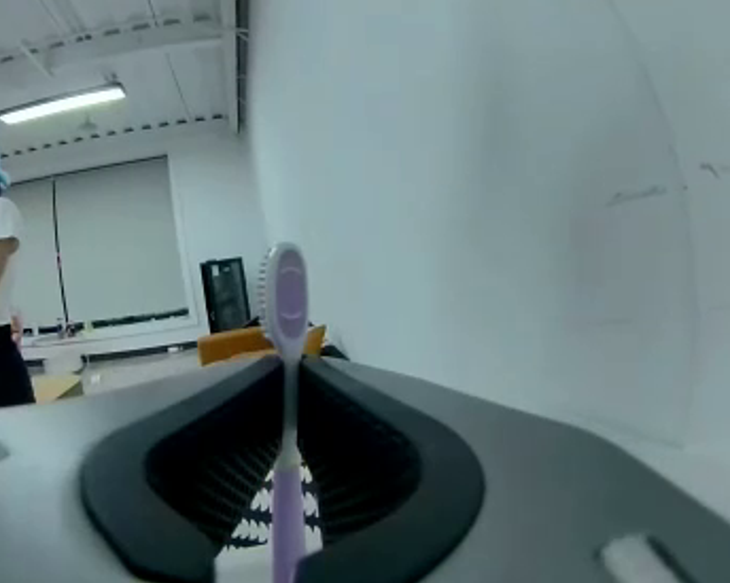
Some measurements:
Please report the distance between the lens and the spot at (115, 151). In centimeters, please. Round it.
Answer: 303 centimeters.
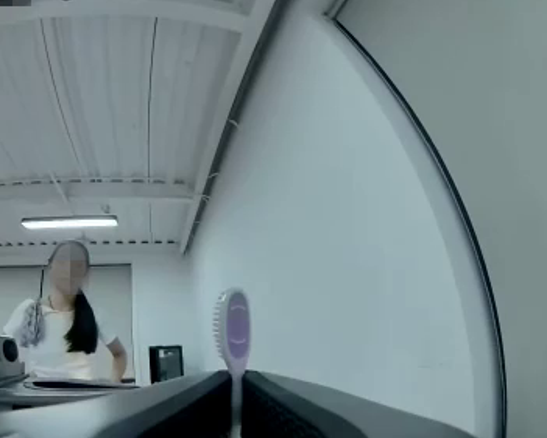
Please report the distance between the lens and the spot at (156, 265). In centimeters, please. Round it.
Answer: 387 centimeters.
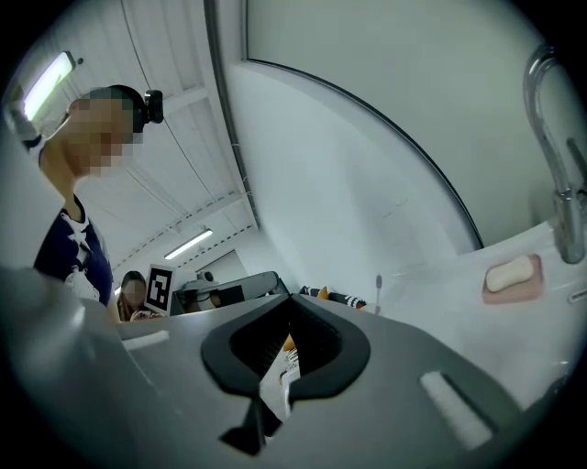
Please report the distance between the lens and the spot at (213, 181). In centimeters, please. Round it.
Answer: 208 centimeters.
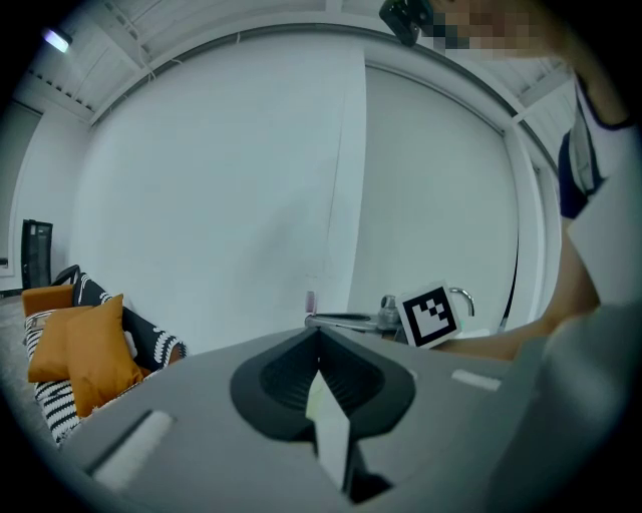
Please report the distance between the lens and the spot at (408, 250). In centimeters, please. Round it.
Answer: 65 centimeters.
